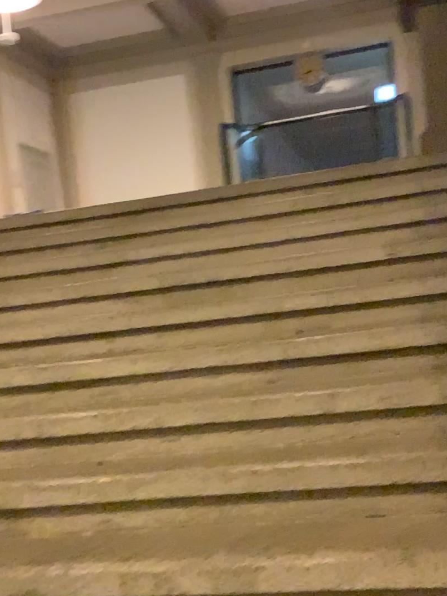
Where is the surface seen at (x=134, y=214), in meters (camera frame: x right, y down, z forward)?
(-0.46, -0.43, 4.64)

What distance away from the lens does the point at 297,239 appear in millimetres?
3877

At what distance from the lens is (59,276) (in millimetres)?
4012

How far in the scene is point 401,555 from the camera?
6.31 ft

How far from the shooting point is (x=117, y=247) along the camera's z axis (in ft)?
13.8

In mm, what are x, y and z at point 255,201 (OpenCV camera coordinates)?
(156, -472, 4420)

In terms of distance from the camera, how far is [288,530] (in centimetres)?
213

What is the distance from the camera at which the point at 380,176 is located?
4328 mm

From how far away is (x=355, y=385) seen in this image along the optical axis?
8.88 feet

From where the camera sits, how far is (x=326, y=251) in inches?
144

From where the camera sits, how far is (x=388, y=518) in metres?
2.14
